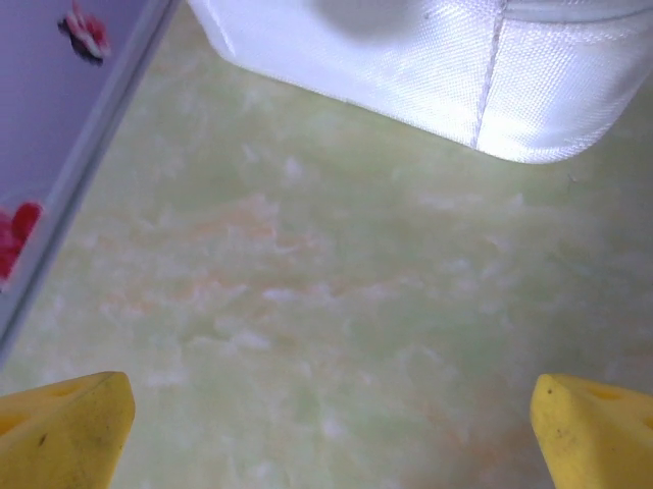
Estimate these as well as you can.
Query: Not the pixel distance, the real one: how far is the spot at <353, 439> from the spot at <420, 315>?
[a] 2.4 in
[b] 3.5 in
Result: [a] 2.4 in
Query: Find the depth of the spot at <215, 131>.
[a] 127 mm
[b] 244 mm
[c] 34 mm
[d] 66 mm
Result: [b] 244 mm
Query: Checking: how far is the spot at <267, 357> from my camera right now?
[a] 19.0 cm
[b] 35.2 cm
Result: [a] 19.0 cm
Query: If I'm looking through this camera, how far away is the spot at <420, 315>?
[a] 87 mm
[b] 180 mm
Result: [b] 180 mm
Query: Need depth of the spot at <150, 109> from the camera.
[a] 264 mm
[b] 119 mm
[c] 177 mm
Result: [a] 264 mm
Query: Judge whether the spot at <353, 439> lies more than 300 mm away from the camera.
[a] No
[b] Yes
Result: [a] No
